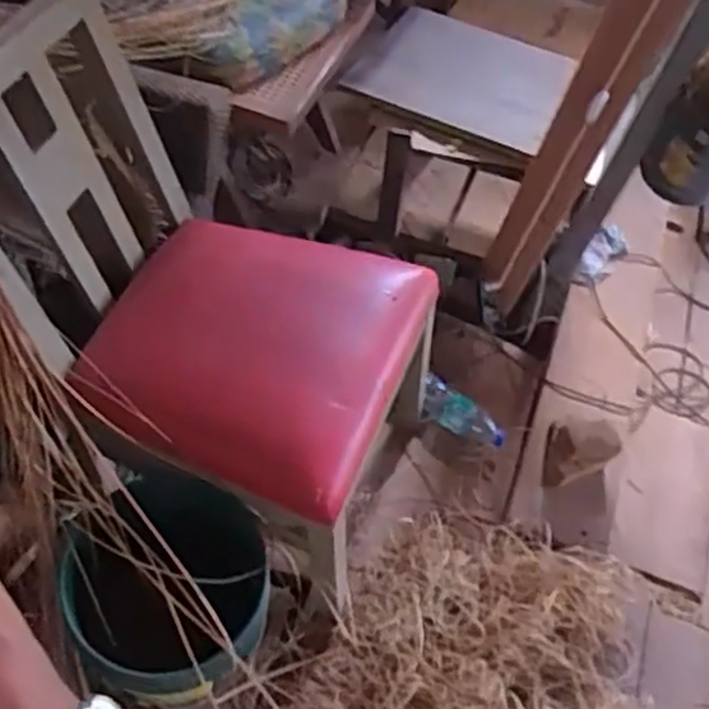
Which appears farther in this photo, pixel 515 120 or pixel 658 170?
pixel 515 120

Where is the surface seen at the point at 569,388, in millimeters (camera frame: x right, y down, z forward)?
(462, 72, 1780)

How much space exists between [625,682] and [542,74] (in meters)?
1.231

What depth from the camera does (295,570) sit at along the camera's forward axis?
1459 millimetres

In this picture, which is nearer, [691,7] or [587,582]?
[691,7]

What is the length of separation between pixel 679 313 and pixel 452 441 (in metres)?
0.702

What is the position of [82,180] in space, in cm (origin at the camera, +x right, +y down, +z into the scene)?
(-41.2, -26.3, 122.8)

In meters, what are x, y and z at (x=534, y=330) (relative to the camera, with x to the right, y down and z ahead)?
(0.396, -0.052, 1.814)

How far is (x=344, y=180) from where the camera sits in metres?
2.143

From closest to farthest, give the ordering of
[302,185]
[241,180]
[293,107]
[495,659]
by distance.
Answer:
[495,659], [293,107], [241,180], [302,185]

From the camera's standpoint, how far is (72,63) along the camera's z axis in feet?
4.110

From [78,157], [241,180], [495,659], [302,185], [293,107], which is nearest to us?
[78,157]

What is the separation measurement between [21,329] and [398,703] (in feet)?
2.753

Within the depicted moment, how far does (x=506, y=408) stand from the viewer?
175.3cm

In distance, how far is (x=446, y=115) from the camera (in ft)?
5.613

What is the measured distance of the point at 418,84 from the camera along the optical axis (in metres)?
1.767

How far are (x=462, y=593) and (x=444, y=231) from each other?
3.146 ft

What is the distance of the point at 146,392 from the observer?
1227 mm

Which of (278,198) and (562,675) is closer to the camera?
(562,675)

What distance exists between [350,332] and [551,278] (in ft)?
2.345

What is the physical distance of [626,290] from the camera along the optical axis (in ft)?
6.439

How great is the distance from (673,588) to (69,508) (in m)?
1.104

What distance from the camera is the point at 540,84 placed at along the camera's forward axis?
1.757 meters
